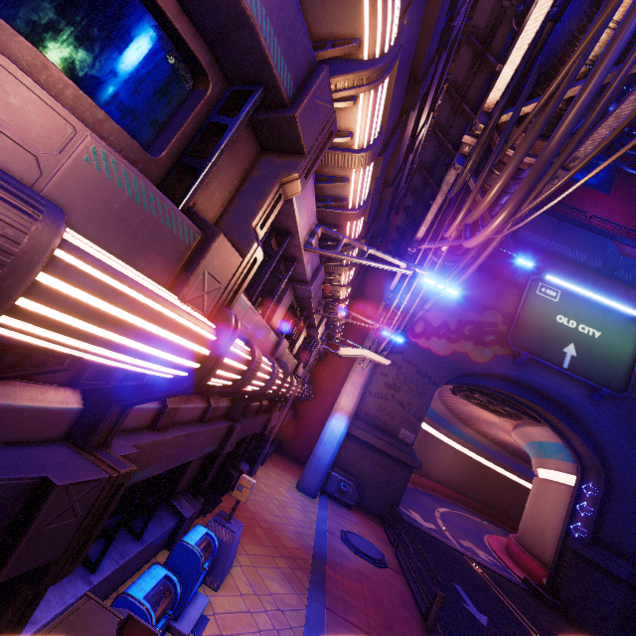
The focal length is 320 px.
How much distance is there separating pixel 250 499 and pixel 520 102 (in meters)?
13.9

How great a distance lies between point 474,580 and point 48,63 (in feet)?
78.8

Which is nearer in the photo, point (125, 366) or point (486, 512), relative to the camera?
point (125, 366)

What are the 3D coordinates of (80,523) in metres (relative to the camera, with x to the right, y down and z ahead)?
(-2.14, 1.86, 2.88)

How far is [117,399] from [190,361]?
2.99 feet

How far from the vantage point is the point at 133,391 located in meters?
3.25

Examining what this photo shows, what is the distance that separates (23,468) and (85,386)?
0.81 metres

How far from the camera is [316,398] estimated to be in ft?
74.9

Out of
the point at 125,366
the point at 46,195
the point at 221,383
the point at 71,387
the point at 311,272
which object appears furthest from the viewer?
the point at 311,272

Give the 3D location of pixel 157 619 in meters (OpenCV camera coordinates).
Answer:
(-2.15, 4.04, 4.26)

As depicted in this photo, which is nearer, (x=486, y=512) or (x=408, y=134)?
(x=408, y=134)

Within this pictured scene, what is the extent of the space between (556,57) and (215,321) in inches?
268

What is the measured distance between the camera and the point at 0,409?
250cm

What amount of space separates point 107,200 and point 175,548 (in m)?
6.09

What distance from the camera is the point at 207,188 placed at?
336 cm

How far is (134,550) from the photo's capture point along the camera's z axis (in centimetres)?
566

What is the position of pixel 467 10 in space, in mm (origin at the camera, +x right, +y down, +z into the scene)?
(6063, -12468, 12891)

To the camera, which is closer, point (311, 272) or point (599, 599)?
point (311, 272)

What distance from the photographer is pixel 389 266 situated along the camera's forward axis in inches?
254

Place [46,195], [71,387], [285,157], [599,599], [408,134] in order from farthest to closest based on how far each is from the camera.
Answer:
1. [599,599]
2. [408,134]
3. [285,157]
4. [71,387]
5. [46,195]

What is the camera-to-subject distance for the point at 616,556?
18.7m

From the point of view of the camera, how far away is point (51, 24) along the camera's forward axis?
2359 millimetres

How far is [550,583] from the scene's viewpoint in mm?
21703
